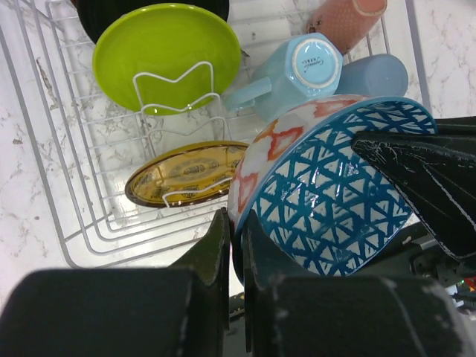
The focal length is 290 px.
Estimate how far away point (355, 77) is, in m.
0.299
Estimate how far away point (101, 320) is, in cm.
3.1
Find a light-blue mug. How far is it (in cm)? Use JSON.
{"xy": [301, 72], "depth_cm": 27.0}
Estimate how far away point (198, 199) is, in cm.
37.6
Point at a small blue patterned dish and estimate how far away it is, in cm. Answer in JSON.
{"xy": [324, 206], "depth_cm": 19.5}
